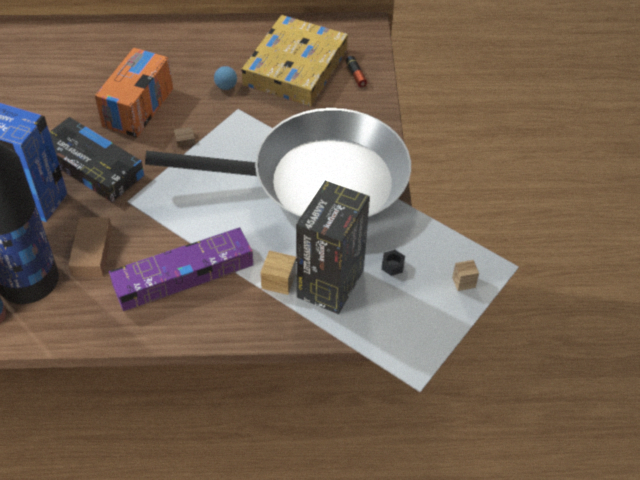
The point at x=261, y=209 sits 1.4 meters from the camera.
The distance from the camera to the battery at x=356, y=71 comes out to 1.6 meters.
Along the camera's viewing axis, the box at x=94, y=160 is 1.4 meters out.
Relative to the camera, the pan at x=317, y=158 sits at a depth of 1.5 meters.
